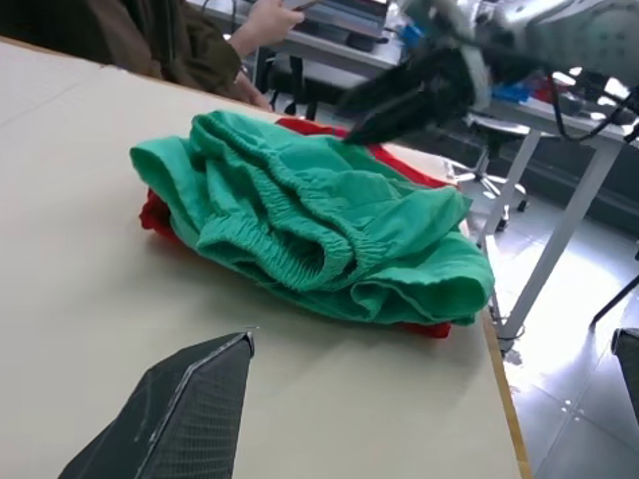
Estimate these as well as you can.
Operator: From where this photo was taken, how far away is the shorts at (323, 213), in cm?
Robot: 31 cm
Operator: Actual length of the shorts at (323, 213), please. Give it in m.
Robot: 0.22 m
